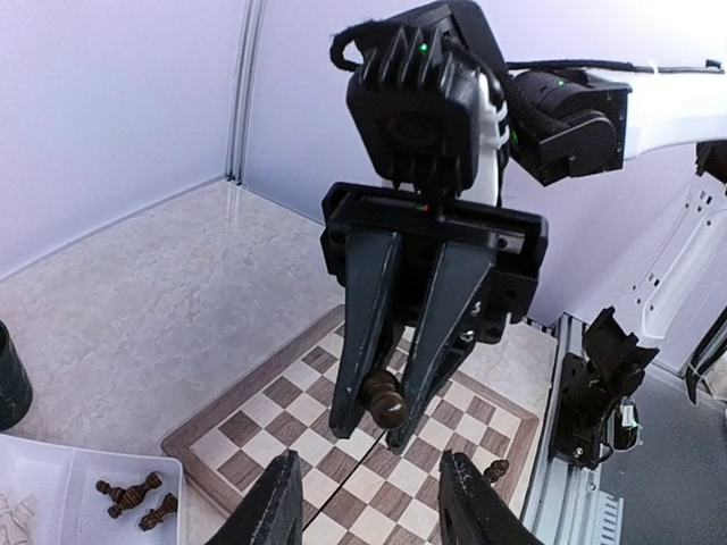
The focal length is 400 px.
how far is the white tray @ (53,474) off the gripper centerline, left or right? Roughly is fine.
For the fingers to line up with the white tray, the hand should shift 11in left.
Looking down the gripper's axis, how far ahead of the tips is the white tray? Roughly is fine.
Ignoring sideways offset, the white tray is ahead of the fingertips along the approach axis by 3in.
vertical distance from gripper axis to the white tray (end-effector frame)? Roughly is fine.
In the end effector frame, the vertical misalignment between the approach axis and the white tray is 8in down.
